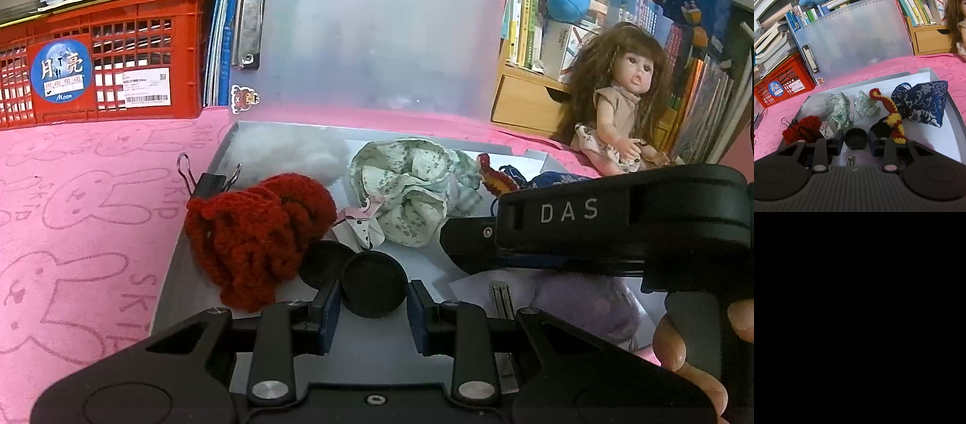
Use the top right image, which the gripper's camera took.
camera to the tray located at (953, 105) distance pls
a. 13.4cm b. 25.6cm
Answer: a
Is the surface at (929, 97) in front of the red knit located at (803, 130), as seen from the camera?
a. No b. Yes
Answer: b
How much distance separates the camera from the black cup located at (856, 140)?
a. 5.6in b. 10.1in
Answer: a
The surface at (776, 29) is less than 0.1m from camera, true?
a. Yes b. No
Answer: b
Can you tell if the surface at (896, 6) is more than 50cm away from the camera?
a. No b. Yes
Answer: a
